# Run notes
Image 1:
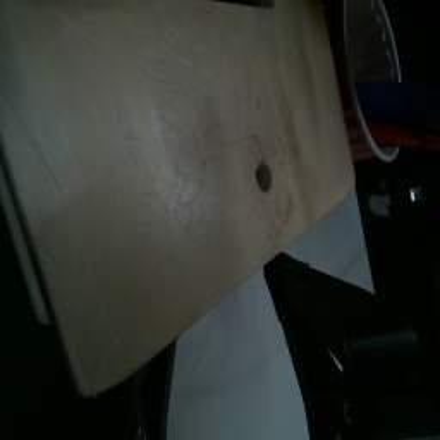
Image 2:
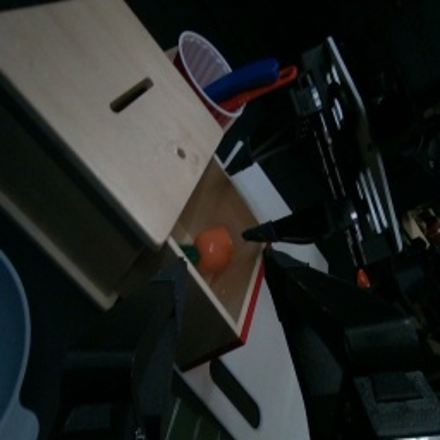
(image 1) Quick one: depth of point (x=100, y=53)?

About 6.9 cm.

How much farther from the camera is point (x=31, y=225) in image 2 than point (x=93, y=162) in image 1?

16.1 cm.

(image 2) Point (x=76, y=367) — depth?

About 7.0 cm.

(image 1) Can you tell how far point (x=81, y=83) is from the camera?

About 6.6 cm.

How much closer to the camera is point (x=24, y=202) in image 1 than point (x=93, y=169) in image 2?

11.2 cm.

